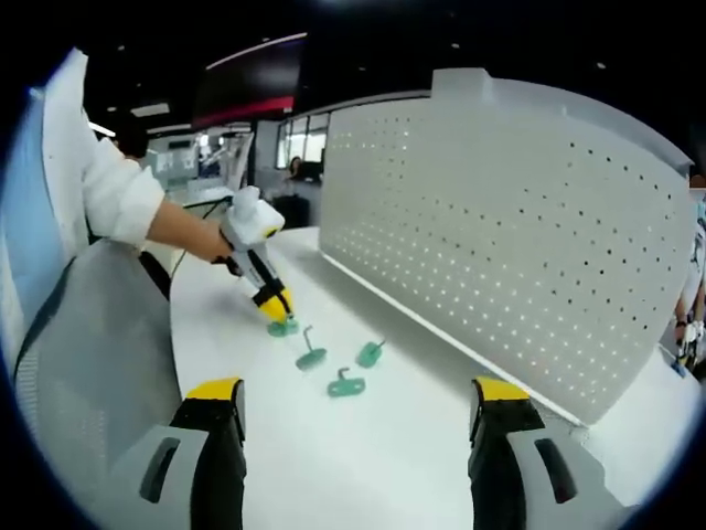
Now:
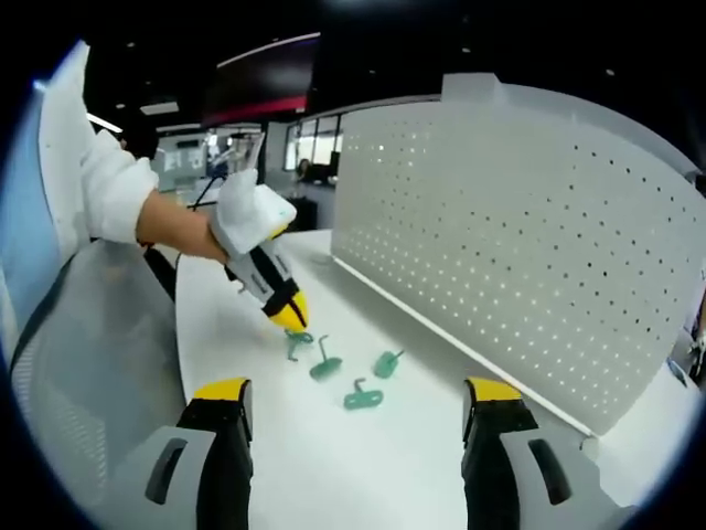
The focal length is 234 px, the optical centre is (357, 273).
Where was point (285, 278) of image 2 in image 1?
[273, 277]
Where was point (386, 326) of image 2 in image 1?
[371, 318]
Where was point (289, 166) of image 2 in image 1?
[280, 164]
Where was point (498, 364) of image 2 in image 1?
[481, 354]
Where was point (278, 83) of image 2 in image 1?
[266, 83]
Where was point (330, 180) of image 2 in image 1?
[321, 177]
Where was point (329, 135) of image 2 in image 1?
[320, 132]
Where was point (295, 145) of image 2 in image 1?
[286, 143]
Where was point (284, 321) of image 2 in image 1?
[271, 312]
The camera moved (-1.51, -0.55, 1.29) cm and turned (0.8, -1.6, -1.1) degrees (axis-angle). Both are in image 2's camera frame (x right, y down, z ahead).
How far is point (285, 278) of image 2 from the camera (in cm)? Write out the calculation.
Same point in image 1: (273, 277)
Lens distortion: small
Corrected for the turn = (273, 277) rotated by (-0.8, 1.6, 1.1) degrees = (280, 279)
Disparity in x = 280 - 285 = -5 px, too small to triangulate
Estimated depth ≈ 28.3 cm
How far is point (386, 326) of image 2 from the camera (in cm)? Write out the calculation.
Same point in image 1: (371, 318)
Lens distortion: small
Corrected for the turn = (371, 318) rotated by (-0.8, 1.6, 1.1) degrees = (377, 322)
Disparity in x = 377 - 386 = -9 px, too small to triangulate
Estimated depth ≈ 38.0 cm
